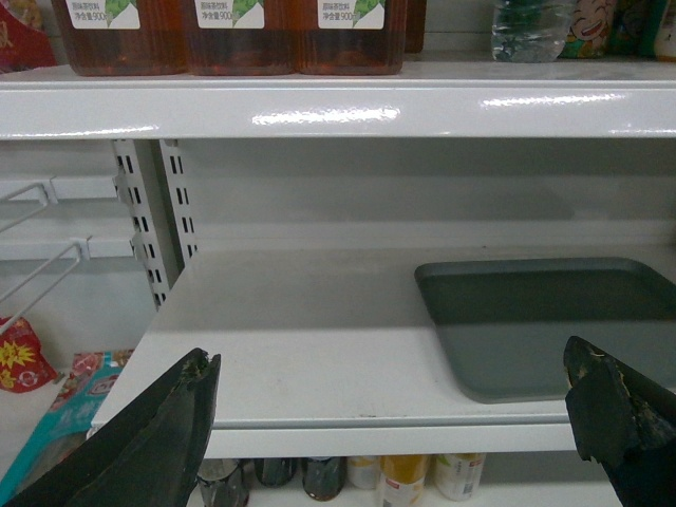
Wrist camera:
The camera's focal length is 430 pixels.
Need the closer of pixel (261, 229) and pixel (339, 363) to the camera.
pixel (339, 363)

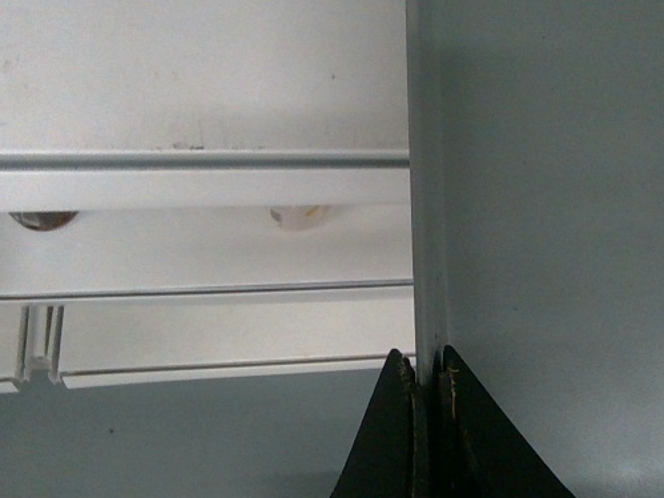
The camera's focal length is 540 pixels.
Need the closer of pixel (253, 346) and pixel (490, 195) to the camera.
pixel (490, 195)

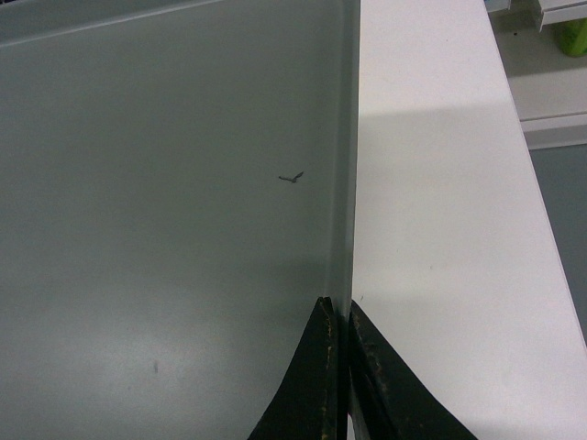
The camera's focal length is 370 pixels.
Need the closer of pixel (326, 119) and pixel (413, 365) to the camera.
pixel (326, 119)

